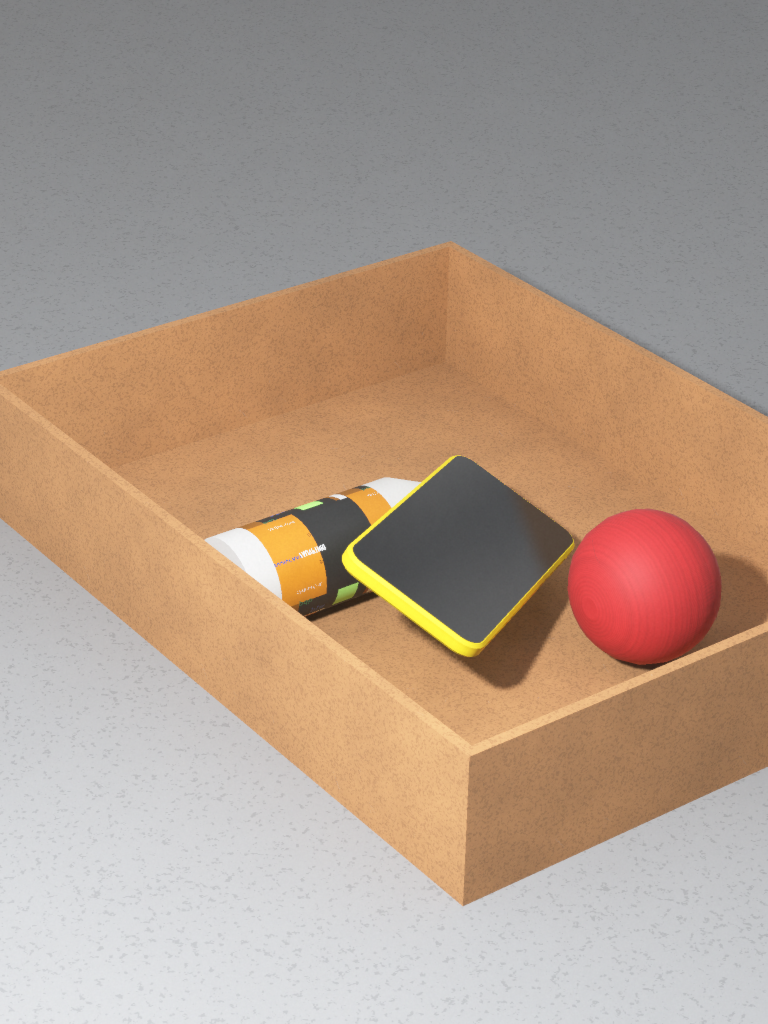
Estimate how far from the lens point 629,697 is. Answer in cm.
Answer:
108.4 cm
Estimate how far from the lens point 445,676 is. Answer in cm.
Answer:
121.7 cm
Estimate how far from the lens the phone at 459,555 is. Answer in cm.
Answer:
121.1 cm
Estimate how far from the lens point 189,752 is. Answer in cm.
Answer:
116.6 cm
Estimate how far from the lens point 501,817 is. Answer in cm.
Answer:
106.6 cm
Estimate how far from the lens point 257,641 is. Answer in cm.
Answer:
115.4 cm
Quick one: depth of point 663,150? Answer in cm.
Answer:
179.3 cm
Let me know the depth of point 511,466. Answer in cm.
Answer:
139.4 cm
